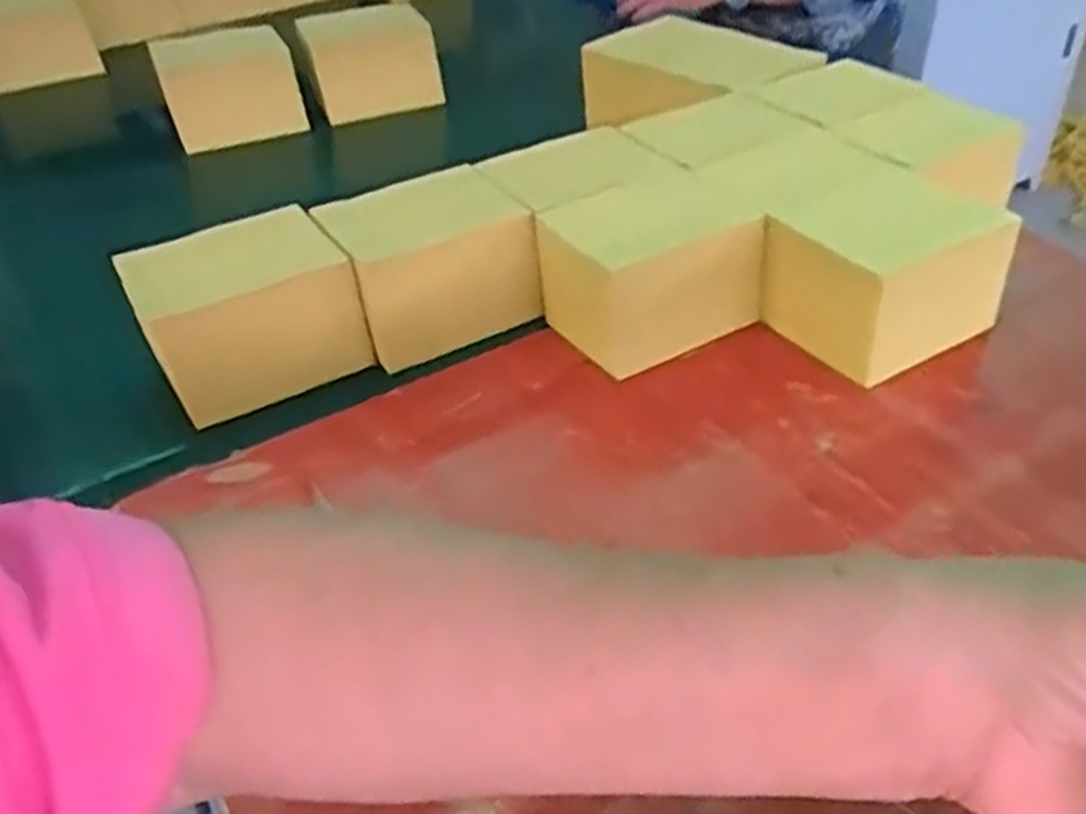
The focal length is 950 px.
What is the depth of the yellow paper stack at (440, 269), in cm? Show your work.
Edges: (359, 291), (533, 223)
True size ≈ 17.2 cm
Apparent size = √((533 - 359)² + (291 - 223)²) = 187 px
Depth = focal length · true size / apparent size = 950 · 17.2 / 187 = 87.4 cm
